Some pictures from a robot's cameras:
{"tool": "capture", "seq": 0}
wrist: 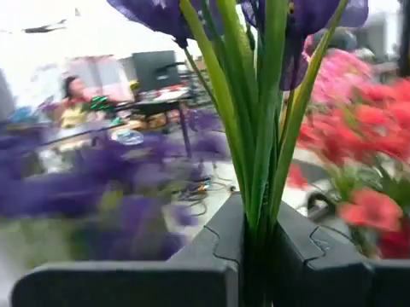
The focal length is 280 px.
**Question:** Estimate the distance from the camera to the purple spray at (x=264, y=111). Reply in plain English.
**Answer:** I'd say 8 cm.

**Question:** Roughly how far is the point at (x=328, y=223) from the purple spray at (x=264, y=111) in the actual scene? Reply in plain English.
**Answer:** 62 cm or so.

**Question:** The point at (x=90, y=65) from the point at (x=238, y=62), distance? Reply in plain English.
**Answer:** Looks like 366 cm.

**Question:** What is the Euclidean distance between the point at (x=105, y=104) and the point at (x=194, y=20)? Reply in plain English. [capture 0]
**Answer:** My estimate is 334 cm.

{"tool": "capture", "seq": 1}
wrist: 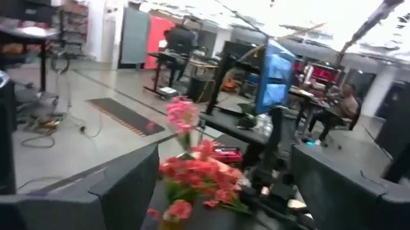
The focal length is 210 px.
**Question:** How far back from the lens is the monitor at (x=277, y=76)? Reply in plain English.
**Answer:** 129 cm.

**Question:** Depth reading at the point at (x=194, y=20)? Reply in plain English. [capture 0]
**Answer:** 8 cm from the camera.

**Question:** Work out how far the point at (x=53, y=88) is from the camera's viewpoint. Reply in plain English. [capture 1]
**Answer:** Roughly 346 cm.

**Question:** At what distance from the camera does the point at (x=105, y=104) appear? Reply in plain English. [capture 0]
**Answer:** The depth is 319 cm.

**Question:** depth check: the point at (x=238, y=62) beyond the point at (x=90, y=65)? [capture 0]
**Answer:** nope

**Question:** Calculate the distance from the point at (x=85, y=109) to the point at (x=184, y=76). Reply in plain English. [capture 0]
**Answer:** ~122 cm

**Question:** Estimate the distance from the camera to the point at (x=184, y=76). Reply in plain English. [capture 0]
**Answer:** 353 cm, roughly.

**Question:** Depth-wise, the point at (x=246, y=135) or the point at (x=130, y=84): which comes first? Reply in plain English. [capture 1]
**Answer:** The point at (x=246, y=135) sits closer.

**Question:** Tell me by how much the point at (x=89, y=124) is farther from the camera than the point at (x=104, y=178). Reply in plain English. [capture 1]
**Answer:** Close to 273 cm.

